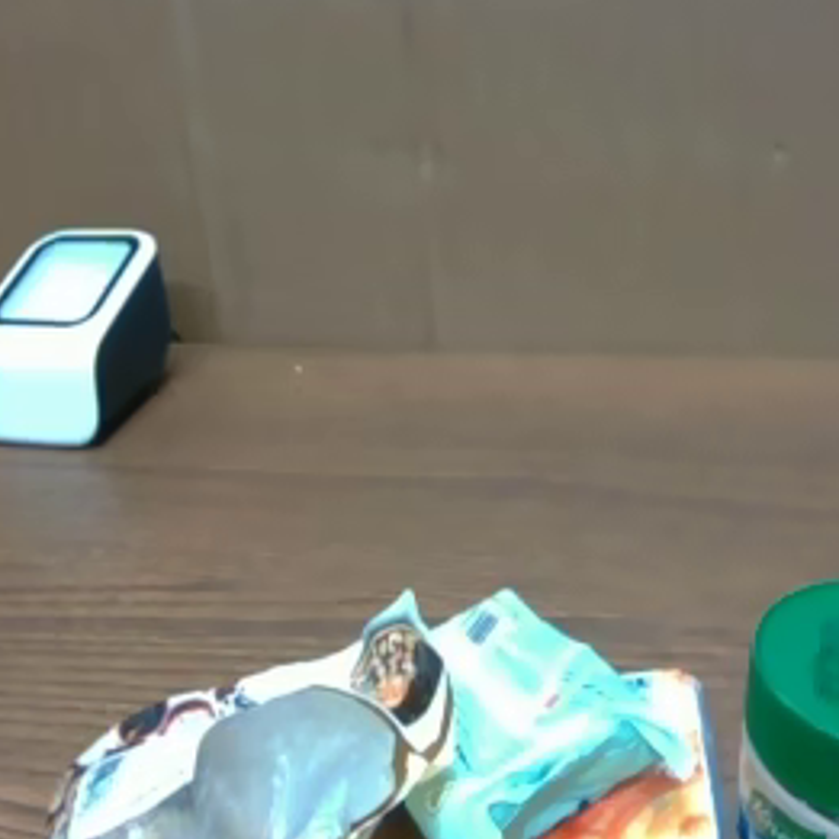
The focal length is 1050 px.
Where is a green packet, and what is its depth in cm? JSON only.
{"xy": [560, 728], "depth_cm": 27.9}
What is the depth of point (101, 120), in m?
0.664
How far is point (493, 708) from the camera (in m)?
0.312
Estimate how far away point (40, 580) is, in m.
0.461
